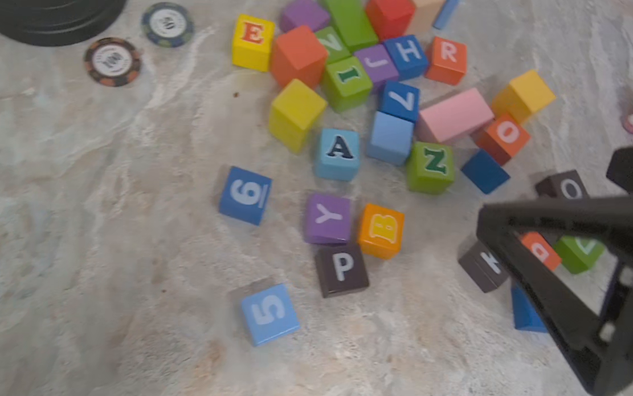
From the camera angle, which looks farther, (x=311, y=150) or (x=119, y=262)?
(x=311, y=150)

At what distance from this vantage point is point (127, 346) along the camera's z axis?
212mm

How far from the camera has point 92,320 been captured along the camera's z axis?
21.4 centimetres

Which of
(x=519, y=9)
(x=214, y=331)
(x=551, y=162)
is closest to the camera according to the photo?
(x=214, y=331)

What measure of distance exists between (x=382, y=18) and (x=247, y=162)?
15.3 cm

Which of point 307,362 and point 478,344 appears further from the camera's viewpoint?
point 478,344

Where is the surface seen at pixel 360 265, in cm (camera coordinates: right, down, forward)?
(2.9, 4.3, 25.5)

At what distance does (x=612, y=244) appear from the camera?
5.39 inches

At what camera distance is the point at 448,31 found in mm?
376

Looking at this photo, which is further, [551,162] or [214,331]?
[551,162]

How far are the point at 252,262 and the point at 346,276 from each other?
0.063 metres

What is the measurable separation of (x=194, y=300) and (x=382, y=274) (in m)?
0.130

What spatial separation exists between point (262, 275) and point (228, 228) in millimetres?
38

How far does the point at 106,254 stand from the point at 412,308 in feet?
0.678

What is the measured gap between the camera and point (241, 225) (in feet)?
0.857

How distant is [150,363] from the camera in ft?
0.694

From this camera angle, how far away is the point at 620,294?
13.7 cm

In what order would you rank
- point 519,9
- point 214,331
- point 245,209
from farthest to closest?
point 519,9, point 245,209, point 214,331

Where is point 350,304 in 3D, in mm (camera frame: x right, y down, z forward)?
(22, 69, 255)

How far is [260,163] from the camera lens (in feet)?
0.929

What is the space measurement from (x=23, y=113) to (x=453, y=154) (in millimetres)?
315

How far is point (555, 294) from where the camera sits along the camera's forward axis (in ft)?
0.509

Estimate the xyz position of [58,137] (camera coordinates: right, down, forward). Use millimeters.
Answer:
(-175, -37, 256)
